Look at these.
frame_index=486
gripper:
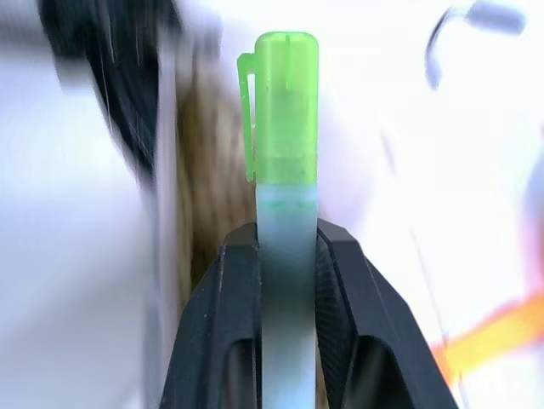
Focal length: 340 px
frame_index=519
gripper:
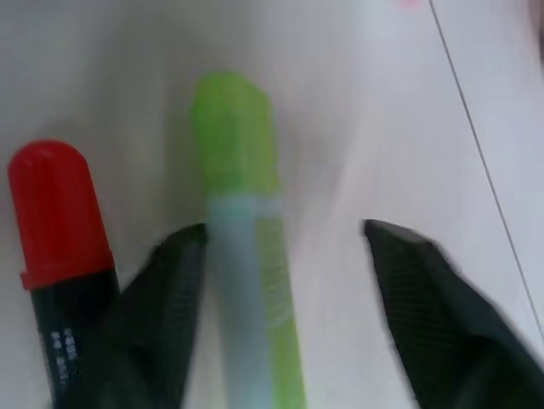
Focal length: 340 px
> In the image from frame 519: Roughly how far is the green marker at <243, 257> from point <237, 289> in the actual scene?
9 mm
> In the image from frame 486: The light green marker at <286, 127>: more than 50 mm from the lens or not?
Yes
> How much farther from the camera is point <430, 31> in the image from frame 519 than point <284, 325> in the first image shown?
94 mm
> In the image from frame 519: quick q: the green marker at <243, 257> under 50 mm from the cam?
No
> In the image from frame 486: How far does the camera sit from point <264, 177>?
81 mm
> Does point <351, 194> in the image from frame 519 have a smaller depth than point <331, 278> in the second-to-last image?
No
